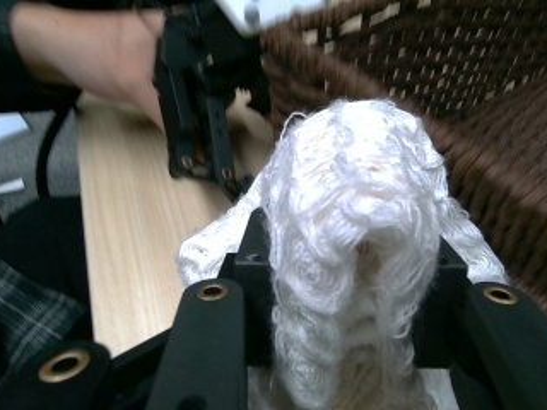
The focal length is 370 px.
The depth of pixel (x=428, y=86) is 9.5 in.
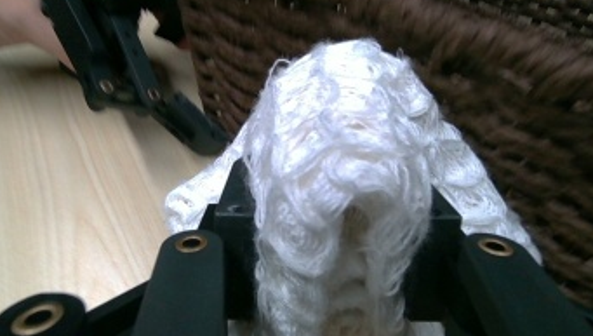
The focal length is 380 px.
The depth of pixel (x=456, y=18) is 3.4 in.
